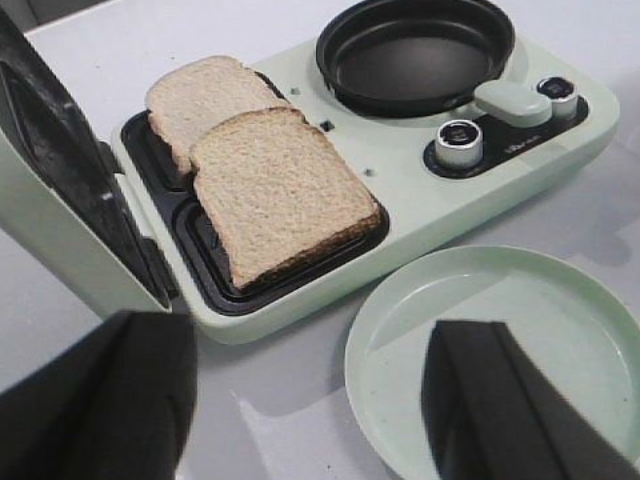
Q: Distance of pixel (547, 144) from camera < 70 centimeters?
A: Yes
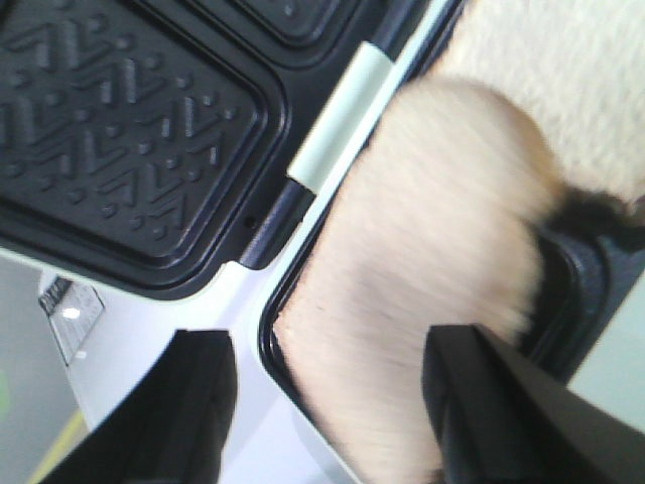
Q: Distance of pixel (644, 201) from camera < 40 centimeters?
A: Yes
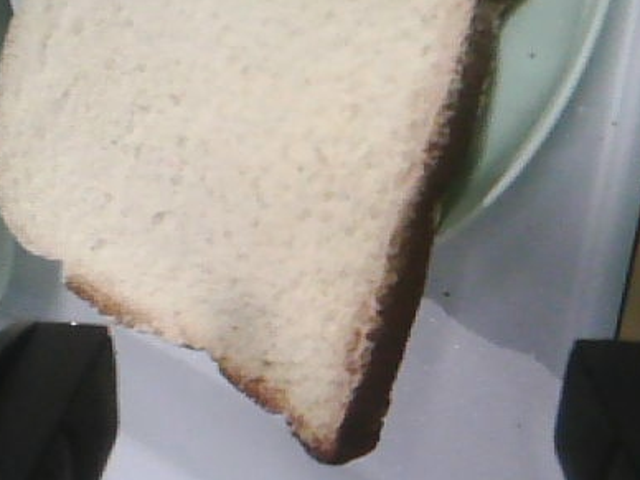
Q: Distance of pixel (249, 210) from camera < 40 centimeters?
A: Yes
